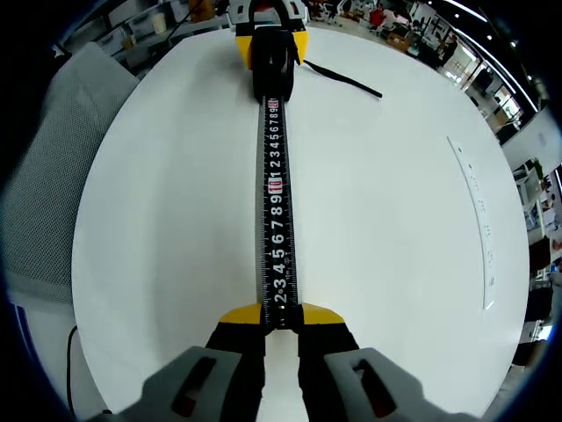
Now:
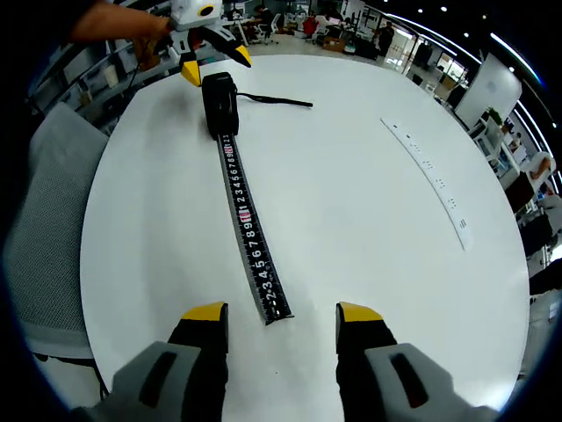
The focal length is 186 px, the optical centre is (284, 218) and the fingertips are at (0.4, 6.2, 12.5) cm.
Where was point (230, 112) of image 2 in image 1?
[284, 71]
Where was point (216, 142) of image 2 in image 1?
[259, 106]
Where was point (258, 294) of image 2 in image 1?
[265, 292]
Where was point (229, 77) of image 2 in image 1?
[290, 32]
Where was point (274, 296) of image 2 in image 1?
[284, 300]
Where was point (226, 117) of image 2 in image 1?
[279, 78]
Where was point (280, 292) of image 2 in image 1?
[293, 297]
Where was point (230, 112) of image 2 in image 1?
[284, 72]
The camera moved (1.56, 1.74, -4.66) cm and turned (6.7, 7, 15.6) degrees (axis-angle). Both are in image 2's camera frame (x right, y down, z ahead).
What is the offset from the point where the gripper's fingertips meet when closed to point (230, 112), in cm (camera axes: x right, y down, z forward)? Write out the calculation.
In image 1: (284, 71)
Lens distortion: too large to triangulate
Depth ≈ 21.0 cm
Right of the camera ≈ -7.1 cm
Down from the camera ≈ -14.0 cm
Offset = (right, down, depth) - fingertips = (-7.1, -14.0, 21.0) - (0.4, 6.2, 12.5) = (-7.5, -20.2, 8.5) cm
Is that point where the fingertips would close? no
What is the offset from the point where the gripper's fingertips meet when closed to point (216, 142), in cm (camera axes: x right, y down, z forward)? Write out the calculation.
In image 1: (259, 106)
Lens distortion: too large to triangulate
Depth ≈ 23.4 cm
Right of the camera ≈ -9.5 cm
Down from the camera ≈ -10.6 cm
Offset = (right, down, depth) - fingertips = (-9.5, -10.6, 23.4) - (0.4, 6.2, 12.5) = (-9.9, -16.8, 10.9) cm
Is that point where the fingertips would close? no
